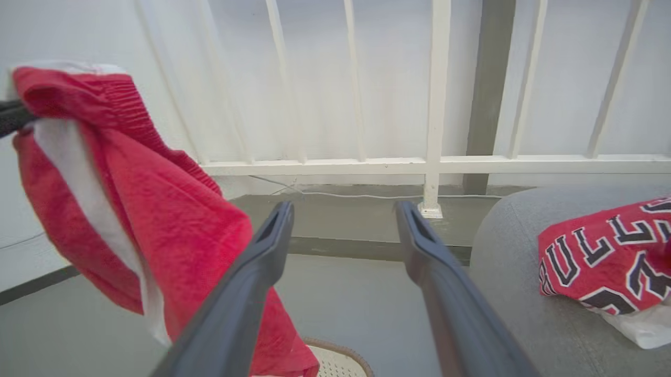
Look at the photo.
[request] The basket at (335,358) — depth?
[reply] About 42.7 centimeters
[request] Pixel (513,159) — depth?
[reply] About 67.6 centimeters
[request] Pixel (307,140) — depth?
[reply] About 106.6 centimeters
